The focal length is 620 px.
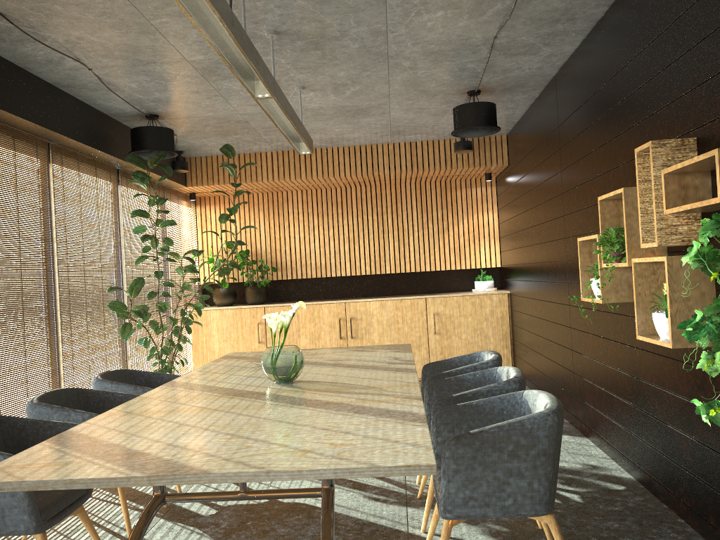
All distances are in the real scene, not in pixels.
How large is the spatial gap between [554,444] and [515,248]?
5956 millimetres

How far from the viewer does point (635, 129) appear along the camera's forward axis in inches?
166

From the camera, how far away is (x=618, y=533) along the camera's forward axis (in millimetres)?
3721

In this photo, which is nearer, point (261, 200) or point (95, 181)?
point (95, 181)

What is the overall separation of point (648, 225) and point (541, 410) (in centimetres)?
128

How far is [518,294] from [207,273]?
4.94 metres

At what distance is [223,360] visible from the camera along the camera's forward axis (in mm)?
5686

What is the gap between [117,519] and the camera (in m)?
4.42

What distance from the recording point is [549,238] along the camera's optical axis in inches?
266

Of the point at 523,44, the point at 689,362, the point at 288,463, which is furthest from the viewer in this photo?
the point at 523,44

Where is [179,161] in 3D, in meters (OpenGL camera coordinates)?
(-2.47, 1.49, -8.53)

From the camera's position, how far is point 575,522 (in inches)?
154

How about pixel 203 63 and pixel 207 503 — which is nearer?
pixel 207 503

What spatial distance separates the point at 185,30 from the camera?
180 inches

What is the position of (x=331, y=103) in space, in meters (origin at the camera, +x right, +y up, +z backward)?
(-0.31, 1.79, -6.69)

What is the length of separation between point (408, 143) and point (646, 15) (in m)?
5.06

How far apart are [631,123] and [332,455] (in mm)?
3223

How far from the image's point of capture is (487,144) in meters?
8.82

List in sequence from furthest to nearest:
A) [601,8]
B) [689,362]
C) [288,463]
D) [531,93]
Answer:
[531,93] → [601,8] → [689,362] → [288,463]

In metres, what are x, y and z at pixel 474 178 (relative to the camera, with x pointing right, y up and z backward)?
(1.80, 1.45, -9.84)

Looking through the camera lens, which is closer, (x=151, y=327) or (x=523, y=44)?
(x=523, y=44)

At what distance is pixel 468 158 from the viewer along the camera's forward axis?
29.1 ft

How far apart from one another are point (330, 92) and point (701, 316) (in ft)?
16.1
